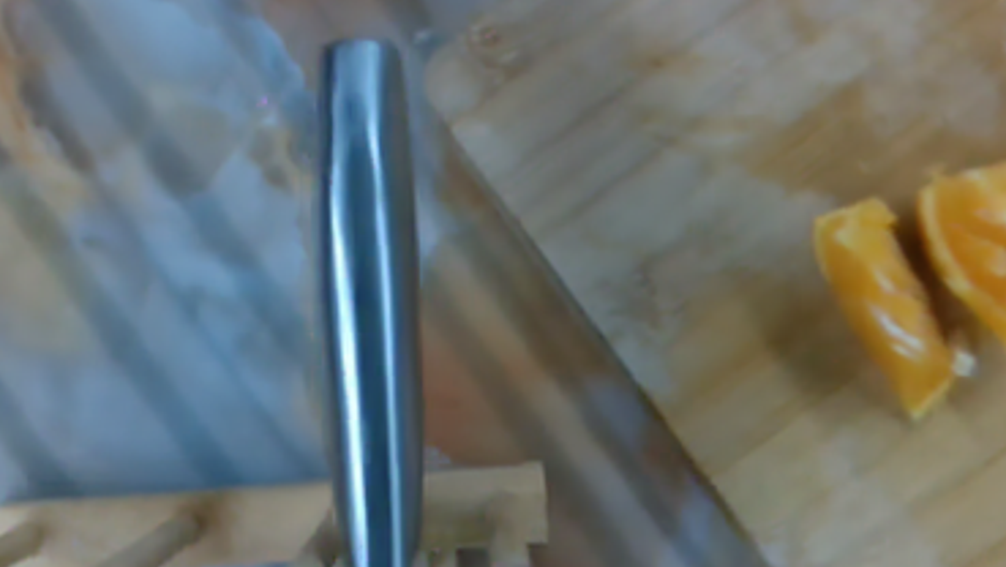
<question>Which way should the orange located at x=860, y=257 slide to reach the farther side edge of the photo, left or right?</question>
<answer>left</answer>
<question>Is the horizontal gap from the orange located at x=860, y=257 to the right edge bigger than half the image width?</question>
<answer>no</answer>
